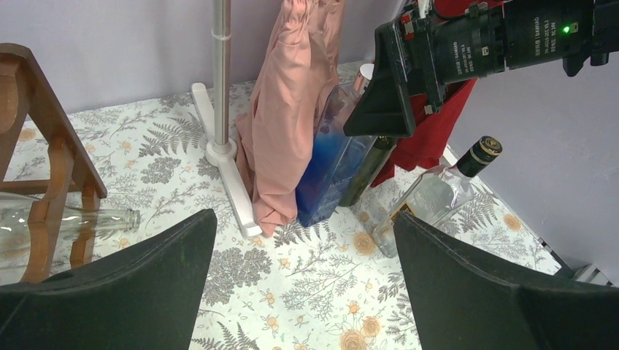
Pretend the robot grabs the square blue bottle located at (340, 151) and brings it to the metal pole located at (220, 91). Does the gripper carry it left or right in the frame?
left
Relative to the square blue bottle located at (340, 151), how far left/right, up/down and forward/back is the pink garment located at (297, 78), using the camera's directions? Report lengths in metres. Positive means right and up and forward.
(-0.051, +0.061, -0.103)
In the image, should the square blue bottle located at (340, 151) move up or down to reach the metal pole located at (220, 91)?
up
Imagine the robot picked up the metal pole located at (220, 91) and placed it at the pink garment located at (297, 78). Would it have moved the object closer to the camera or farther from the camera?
closer
